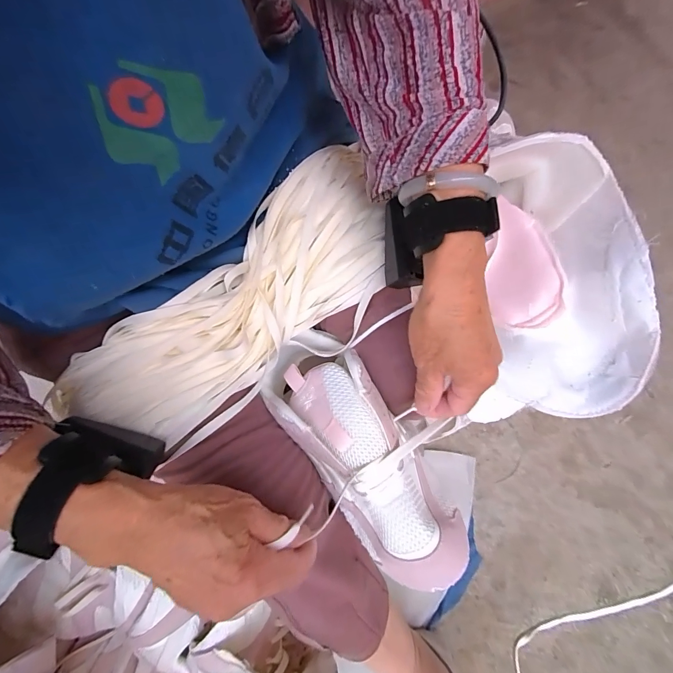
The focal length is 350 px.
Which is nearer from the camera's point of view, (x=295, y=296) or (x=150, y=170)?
(x=150, y=170)

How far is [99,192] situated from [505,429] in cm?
68.6

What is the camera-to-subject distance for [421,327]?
24.6 centimetres

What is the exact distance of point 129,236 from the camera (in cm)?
21.6

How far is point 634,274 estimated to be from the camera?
0.254m

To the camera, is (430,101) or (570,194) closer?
(430,101)

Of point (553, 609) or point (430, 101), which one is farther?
point (553, 609)

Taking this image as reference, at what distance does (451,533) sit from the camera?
274mm

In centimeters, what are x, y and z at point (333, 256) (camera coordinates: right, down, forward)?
(-0.3, -7.2, 31.7)

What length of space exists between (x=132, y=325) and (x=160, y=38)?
196mm

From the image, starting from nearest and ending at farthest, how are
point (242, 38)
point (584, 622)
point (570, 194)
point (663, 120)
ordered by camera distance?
point (242, 38) < point (570, 194) < point (584, 622) < point (663, 120)

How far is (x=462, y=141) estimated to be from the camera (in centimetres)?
21.4

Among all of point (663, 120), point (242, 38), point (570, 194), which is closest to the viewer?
point (242, 38)

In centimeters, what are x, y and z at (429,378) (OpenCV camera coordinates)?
(6.9, 3.1, 26.2)

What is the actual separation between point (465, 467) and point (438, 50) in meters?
0.602

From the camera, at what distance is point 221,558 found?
208 millimetres

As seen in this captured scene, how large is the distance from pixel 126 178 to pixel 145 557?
0.220 meters

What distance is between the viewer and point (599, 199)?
278 millimetres

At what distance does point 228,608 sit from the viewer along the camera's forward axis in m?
0.208

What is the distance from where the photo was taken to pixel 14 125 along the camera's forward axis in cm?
15.9

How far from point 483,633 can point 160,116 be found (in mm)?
764

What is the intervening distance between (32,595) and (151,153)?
0.520 meters

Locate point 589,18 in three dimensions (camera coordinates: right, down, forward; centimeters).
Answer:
(73.2, -92.0, 102.4)
